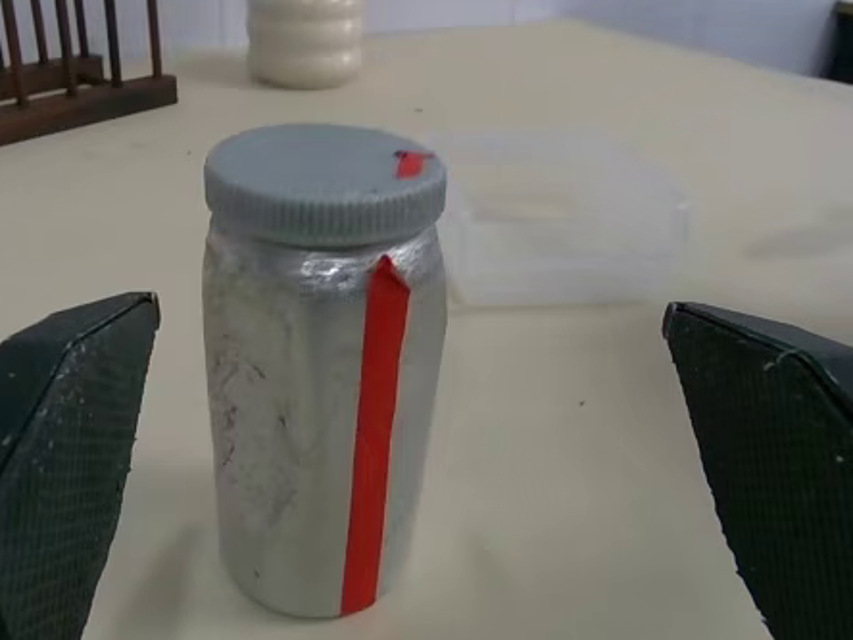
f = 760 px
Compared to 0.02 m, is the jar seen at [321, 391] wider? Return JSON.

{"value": true}

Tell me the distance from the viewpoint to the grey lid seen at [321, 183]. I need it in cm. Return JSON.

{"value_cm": 13.4}

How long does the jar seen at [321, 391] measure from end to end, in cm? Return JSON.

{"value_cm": 10.7}

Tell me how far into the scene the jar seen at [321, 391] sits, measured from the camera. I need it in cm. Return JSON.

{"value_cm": 14.1}

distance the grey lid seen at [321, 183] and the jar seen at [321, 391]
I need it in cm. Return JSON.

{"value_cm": 3.8}

